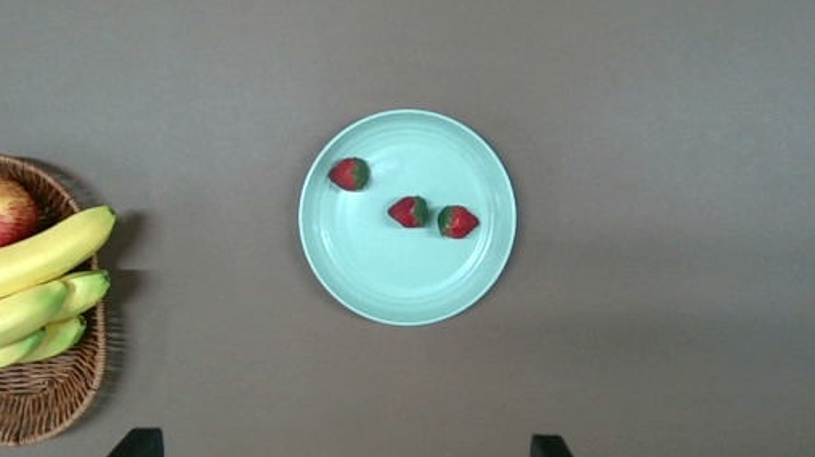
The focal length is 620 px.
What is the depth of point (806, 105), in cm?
57.8
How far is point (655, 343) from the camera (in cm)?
60.2
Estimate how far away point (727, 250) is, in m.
0.593
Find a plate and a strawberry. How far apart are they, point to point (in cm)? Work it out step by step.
Plate: pixel (405, 276), depth ≈ 59.6 cm
Strawberry: pixel (408, 210), depth ≈ 56.5 cm
Difference in the image plane ≈ 6.2 cm
Depth difference = 59.6 - 56.5 = 3.1 cm
Straight-line distance = sqrt(difference in the image plane^2 + depth difference^2) = sqrt(6.2^2 + 3.1^2) = 6.9 cm
